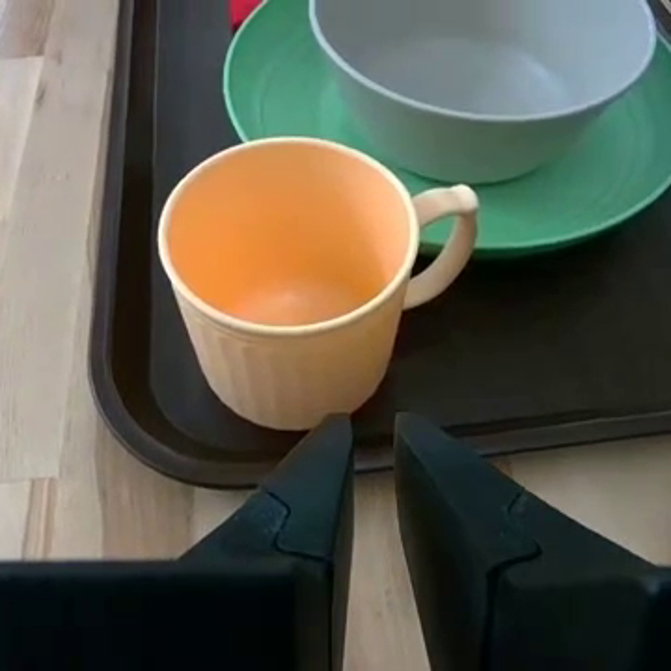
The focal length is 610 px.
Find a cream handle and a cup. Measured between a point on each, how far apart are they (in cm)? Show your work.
Cream handle: pixel (442, 202), depth ≈ 22.0 cm
Cup: pixel (293, 220), depth ≈ 24.1 cm
Gap across the image ≈ 5.5 cm
Depth gap = 24.1 − 22.0 = 2.1 cm
Distance = √(gap across the image² + depth gap²) = √(5.5² + 2.1²) = 5.9 cm
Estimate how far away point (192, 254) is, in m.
0.213
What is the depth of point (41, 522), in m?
0.235
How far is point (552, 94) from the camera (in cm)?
33.0
